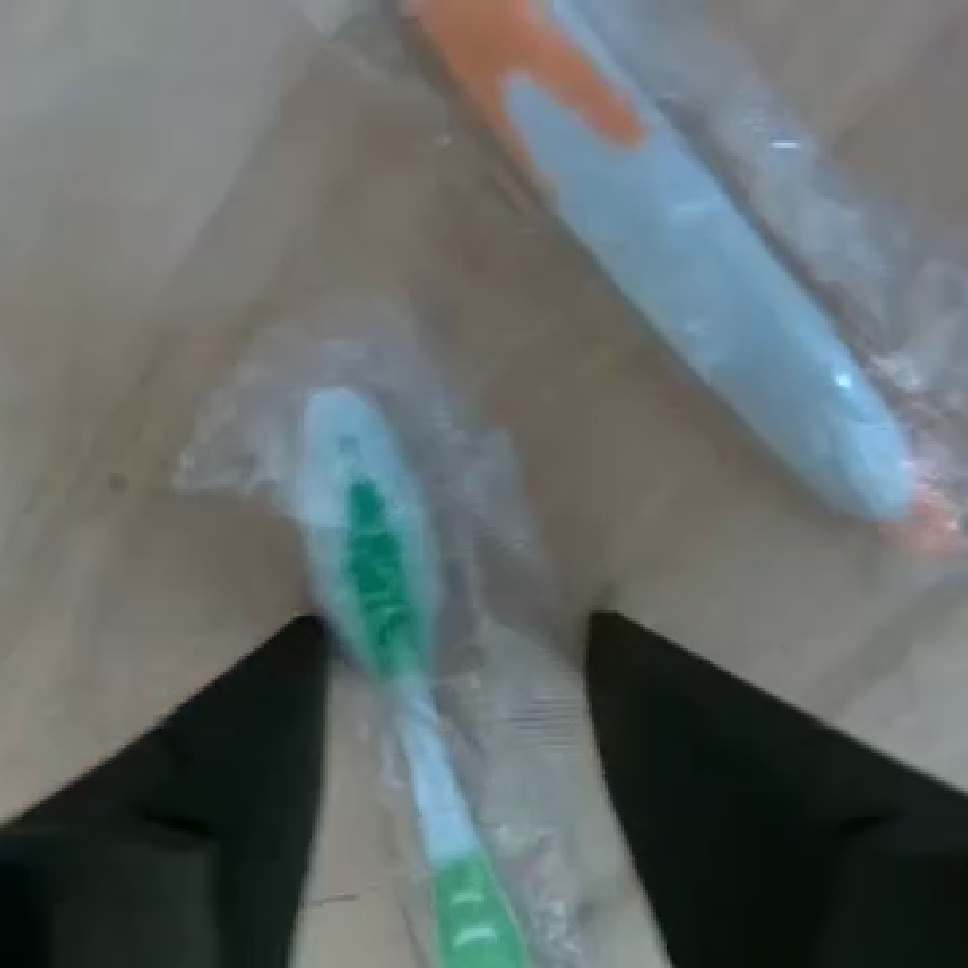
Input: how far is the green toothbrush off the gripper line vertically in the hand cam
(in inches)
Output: up: 0.6 inches
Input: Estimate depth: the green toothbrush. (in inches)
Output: 3.9 inches
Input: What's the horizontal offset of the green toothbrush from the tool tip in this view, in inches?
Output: left: 0.4 inches
